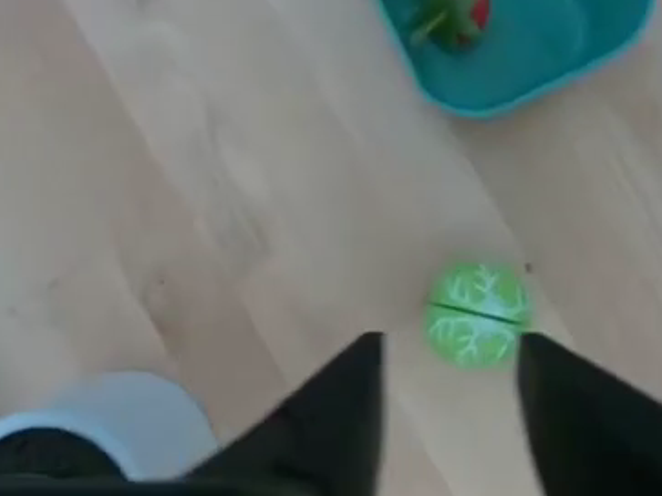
<question>In the wrist-mounted camera's picture, how far above or below the tool's aim does the container at pixel (546, 37) appear?
A: 60 mm up
B: 60 mm down</question>
<answer>A</answer>
<question>Should the hand be moved left or right to match up with the container at pixel (546, 37)?
A: right
B: left</question>
<answer>A</answer>
<question>100 mm forward along the gripper axis — would that still leave it short of the container at pixel (546, 37)?
A: No
B: Yes</question>
<answer>B</answer>
